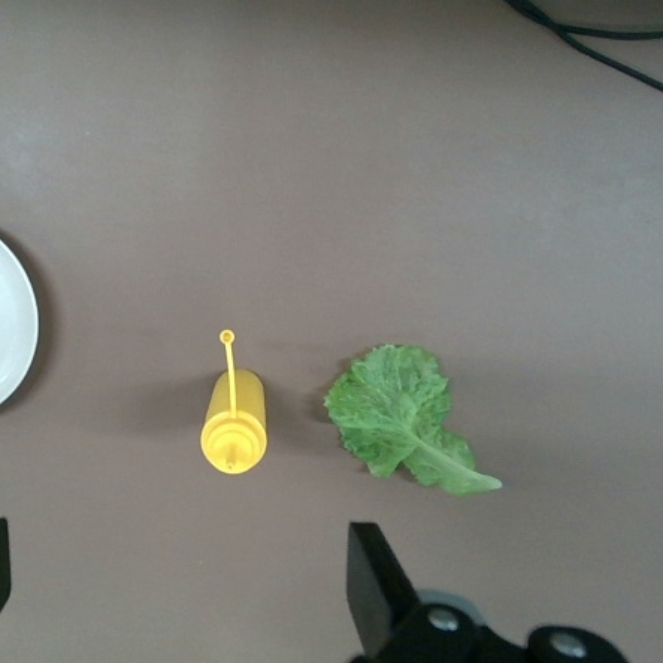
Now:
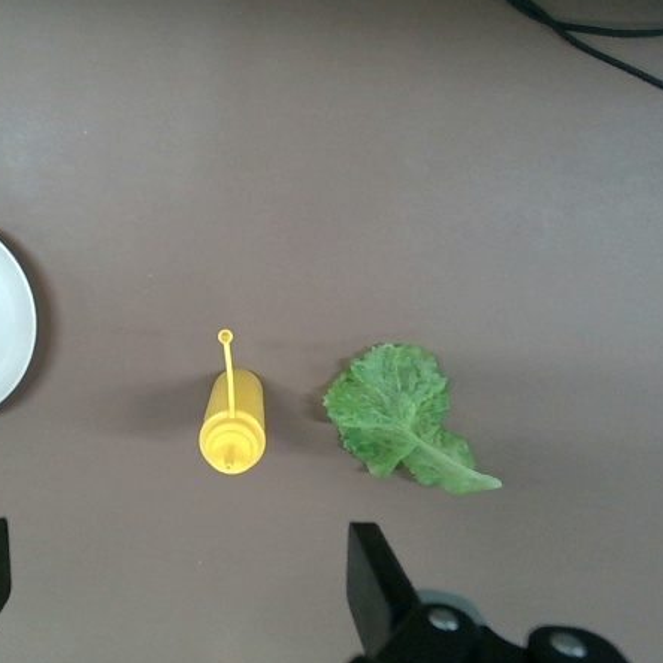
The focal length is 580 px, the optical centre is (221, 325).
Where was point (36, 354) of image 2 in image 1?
[38, 354]
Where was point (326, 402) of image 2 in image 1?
[327, 402]
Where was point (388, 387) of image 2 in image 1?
[389, 388]
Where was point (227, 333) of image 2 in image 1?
[229, 334]
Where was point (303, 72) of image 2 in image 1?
[305, 74]
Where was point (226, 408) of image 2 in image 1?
[227, 408]
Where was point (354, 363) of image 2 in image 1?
[355, 364]
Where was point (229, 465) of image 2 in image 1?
[230, 464]
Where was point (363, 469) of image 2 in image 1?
[364, 469]
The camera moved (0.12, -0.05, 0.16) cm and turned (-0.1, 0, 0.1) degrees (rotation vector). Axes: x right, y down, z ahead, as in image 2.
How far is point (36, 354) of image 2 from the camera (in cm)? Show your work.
Same point in image 1: (38, 354)
Lens distortion: small
Corrected for the turn = (38, 354) rotated by (0.1, 0, -0.1) degrees = (38, 353)
Parallax in x = 38 - 36 = 2 px, too small to triangulate
Depth ~ 55.7 cm
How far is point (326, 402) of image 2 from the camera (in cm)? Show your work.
Same point in image 1: (327, 402)
Lens distortion: small
Corrected for the turn = (327, 402) rotated by (0.1, 0, -0.1) degrees = (327, 401)
Parallax in x = 327 - 326 = 1 px, too small to triangulate
Depth ~ 52.9 cm
